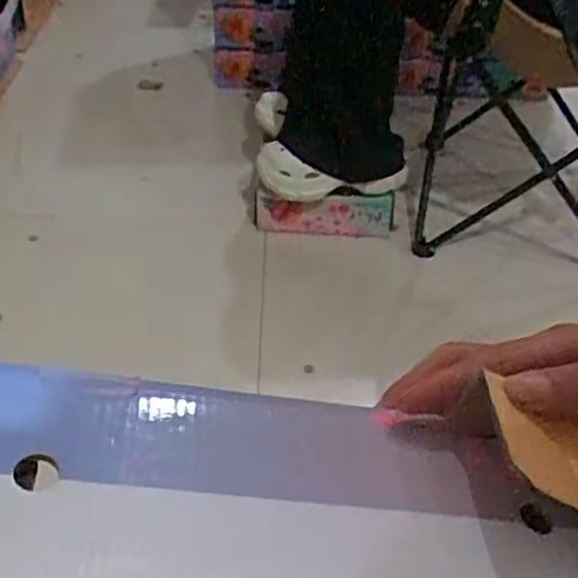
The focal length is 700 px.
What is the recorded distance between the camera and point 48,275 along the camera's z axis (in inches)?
50.45

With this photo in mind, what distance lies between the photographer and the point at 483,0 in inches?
35.08

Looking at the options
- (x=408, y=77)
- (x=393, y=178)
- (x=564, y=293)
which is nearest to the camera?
(x=564, y=293)

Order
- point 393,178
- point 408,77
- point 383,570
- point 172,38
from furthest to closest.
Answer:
point 172,38 → point 408,77 → point 393,178 → point 383,570

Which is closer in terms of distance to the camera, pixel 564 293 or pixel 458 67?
pixel 564 293

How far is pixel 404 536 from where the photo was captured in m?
0.265

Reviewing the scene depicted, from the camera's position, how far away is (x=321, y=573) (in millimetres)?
244

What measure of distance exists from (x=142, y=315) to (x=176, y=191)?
26.3 centimetres

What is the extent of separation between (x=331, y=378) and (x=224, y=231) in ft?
1.289

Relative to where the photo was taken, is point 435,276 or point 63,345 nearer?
point 435,276

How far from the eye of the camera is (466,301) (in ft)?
3.705

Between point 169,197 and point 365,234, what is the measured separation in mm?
423

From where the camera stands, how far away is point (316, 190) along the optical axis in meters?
1.210

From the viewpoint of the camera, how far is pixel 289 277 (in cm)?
125.2

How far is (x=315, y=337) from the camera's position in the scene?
1123 mm

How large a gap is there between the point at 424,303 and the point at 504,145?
0.492 m

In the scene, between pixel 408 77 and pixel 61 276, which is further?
pixel 408 77

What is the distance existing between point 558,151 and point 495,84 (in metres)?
0.209

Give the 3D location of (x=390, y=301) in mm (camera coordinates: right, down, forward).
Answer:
(170, 21, 1176)

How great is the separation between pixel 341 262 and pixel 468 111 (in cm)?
42.9

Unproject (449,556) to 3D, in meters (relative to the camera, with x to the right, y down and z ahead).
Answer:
(0.061, 0.101, 0.262)

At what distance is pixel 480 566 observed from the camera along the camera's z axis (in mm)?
261

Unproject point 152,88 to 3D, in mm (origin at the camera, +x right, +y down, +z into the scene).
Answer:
(-334, -493, 1762)
